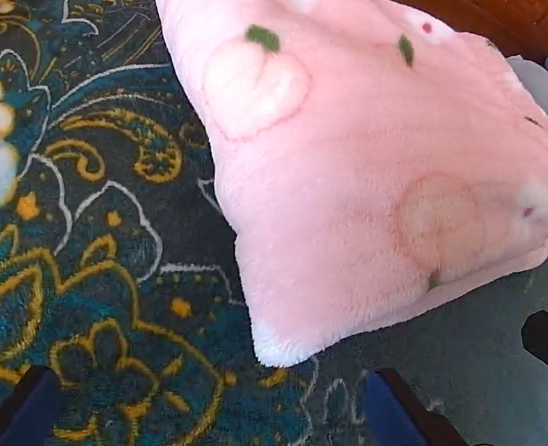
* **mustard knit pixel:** Not in the image
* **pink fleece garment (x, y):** 364,147
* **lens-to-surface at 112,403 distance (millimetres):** 108
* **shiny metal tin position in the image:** Can't see any shiny metal tin
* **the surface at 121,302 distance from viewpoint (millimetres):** 130
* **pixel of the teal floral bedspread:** 70,252
